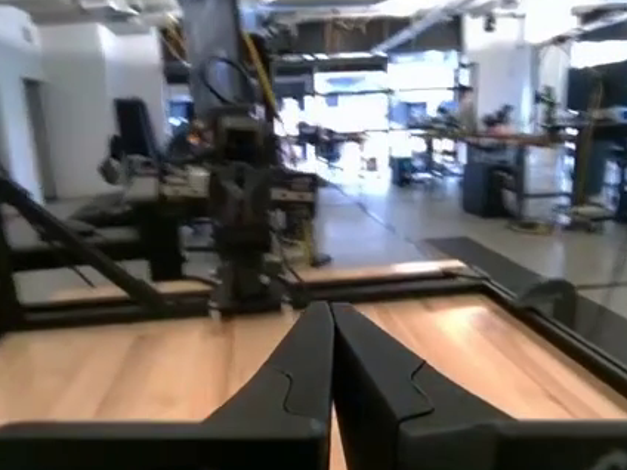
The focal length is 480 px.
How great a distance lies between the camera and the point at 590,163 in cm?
459.1

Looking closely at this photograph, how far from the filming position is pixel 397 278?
2.660ft

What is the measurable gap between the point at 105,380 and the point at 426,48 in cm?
601.1

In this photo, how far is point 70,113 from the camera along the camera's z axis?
5.57 m

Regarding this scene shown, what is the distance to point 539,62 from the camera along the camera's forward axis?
223.17 inches

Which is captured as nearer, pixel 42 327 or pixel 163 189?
pixel 163 189

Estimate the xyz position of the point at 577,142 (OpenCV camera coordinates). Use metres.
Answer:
(2.436, -0.854, 4.540)

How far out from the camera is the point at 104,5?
5.01 meters

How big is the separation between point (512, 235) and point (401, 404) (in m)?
4.57

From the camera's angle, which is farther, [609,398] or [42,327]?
[42,327]

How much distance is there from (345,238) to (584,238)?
2.00m

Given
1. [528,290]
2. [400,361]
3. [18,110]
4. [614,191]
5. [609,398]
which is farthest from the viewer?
[18,110]

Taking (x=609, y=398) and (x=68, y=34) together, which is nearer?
(x=609, y=398)

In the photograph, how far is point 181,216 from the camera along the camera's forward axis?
101.6 centimetres

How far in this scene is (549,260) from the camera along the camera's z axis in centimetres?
357.8

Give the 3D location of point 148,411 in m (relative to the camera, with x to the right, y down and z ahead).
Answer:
(-0.168, 0.180, 0.477)

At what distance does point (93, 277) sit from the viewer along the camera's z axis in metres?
0.90

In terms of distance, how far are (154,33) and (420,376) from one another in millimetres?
6338

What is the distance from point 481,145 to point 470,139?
0.442 ft

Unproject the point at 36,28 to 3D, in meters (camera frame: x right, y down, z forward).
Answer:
(-3.216, -2.392, 5.368)

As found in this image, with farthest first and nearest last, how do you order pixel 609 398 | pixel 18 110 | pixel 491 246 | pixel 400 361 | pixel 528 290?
pixel 18 110, pixel 491 246, pixel 528 290, pixel 609 398, pixel 400 361

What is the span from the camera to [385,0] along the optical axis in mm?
5355

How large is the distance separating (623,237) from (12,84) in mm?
6305
